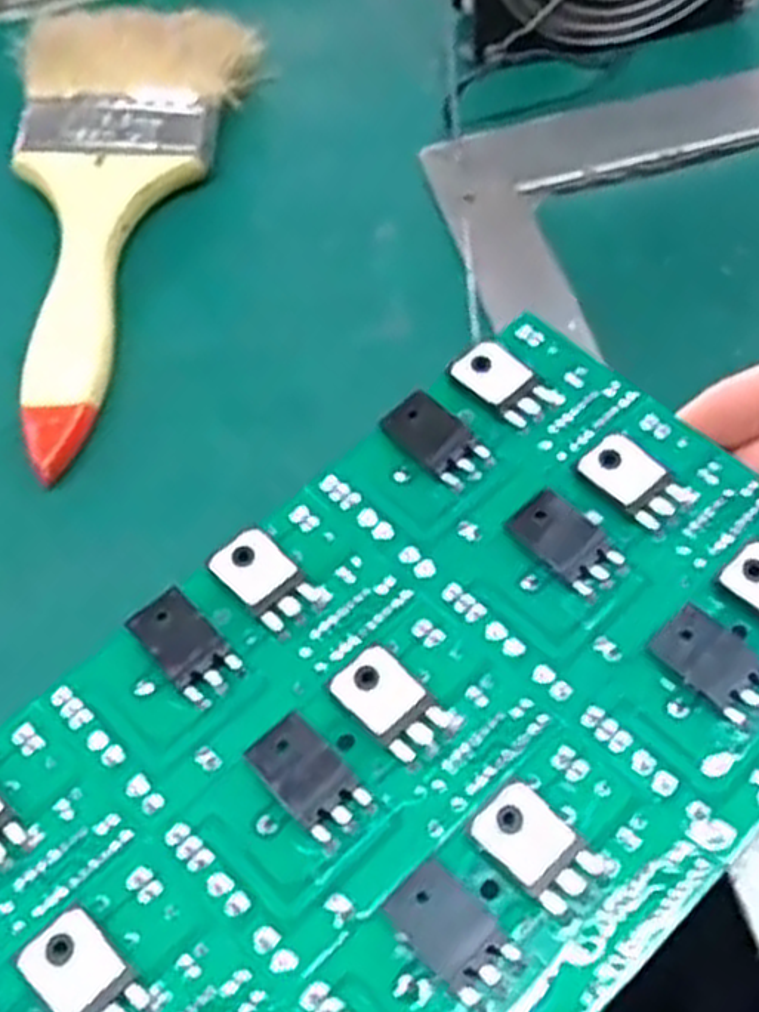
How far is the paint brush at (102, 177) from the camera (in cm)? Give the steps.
Edge pixels: (247, 25), (38, 480)
True span across the line of sight ≈ 17.5 cm
Apparent span = √((247 - 38)² + (480 - 25)²) = 501 px
Focal length ≈ 1160 px
Distance = focal length × true span / apparent span = 1160 × 17.5 / 501 = 40.5 cm
